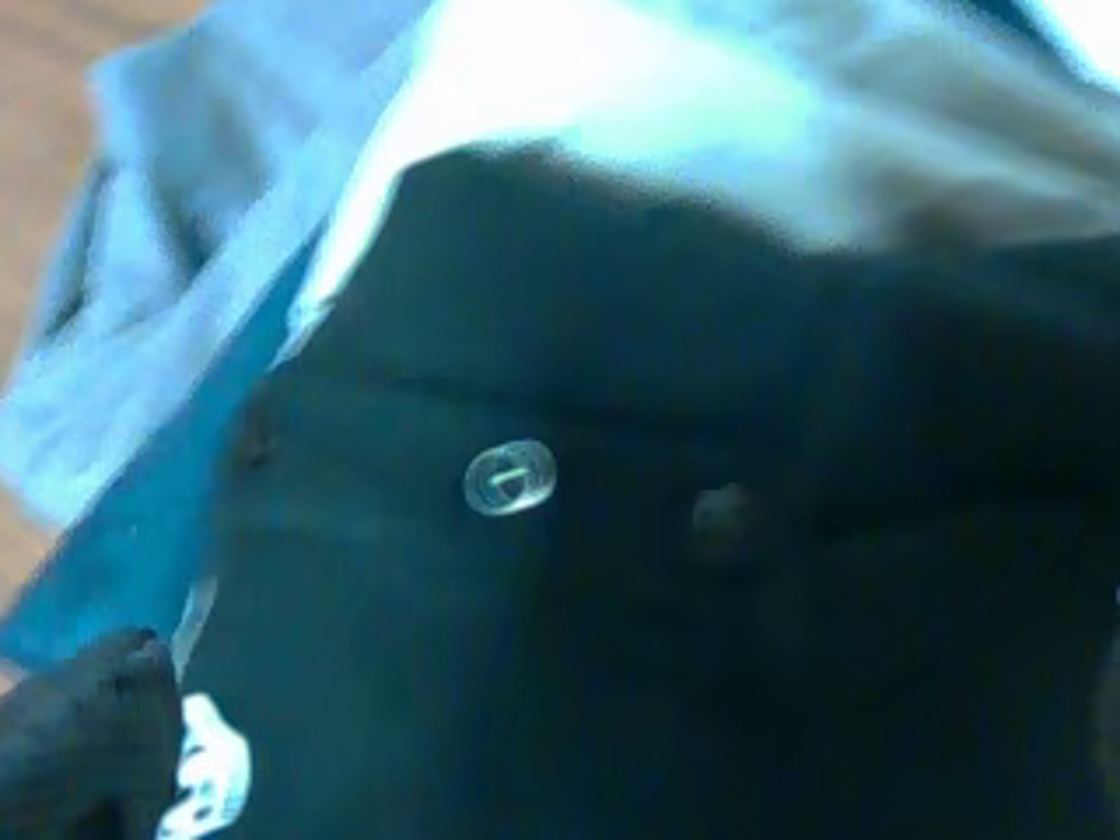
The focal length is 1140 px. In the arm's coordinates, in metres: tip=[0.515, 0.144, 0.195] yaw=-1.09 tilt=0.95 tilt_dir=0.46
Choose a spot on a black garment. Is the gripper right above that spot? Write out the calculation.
Black garment: pixel (694, 687)
Where the gripper would land: (616, 785)
Offset right in the picture ≈ 0.013 m
Offset up in the picture ≈ 0.016 m
Picture right, in the arm's axes = (cos(yaw), sin(yaw)) = (cos(-1.09), sin(-1.09)) = (0.462, -0.887)
Picture up, in the arm's axes = (-sin(yaw), cos(yaw)) = (0.887, 0.462)
Move = offset right × picture right + offset up × picture up = 0.013 × (0.462, -0.887) + 0.016 × (0.887, 0.462) = (0.020, -0.004) m
Goal = tip + move = (0.515, 0.144) + (0.020, -0.004) = (0.535, 0.140) m
Distance to move = √(0.020² + (-0.004)²) = 0.02040 m
Lined up (within 0.02 m)? 0.02040 ≥ 0.02, so no
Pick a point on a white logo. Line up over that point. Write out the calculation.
White logo: pixel (211, 757)
Where the gripper would land: (616, 785)
Offset right in the picture ≈ -0.068 m
Offset up in the picture ≈ 0.004 m
Picture right, in the arm's axes = (cos(yaw), sin(yaw)) = (cos(-1.09), sin(-1.09)) = (0.462, -0.887)
Picture up, in the arm's axes = (-sin(yaw), cos(yaw)) = (0.887, 0.462)
Move = offset right × picture right + offset up × picture up = -0.068 × (0.462, -0.887) + 0.004 × (0.887, 0.462) = (-0.028, 0.062) m
Goal = tip + move = (0.515, 0.144) + (-0.028, 0.062) = (0.487, 0.206) m
Distance to move = √((-0.028)² + 0.062²) = 0.068 m
Already lined up (within 0.02 m)? 0.068 ≥ 0.02, so no
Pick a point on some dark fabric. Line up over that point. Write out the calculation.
Dark fabric: pixel (113, 579)
Where the gripper would land: (616, 785)
Offset right in the picture ≈ -0.118 m
Offset up in the picture ≈ 0.047 m
Picture right, in the arm's axes = (cos(yaw), sin(yaw)) = (cos(-1.09), sin(-1.09)) = (0.462, -0.887)
Picture up, in the arm's axes = (-sin(yaw), cos(yaw)) = (0.887, 0.462)
Move = offset right × picture right + offset up × picture up = -0.118 × (0.462, -0.887) + 0.047 × (0.887, 0.462) = (-0.013, 0.126) m
Goal = tip + move = (0.515, 0.144) + (-0.013, 0.126) = (0.502, 0.270) m
Distance to move = √((-0.013)² + 0.126²) = 0.127 m
Already lined up (within 0.02 m)? 0.127 ≥ 0.02, so no
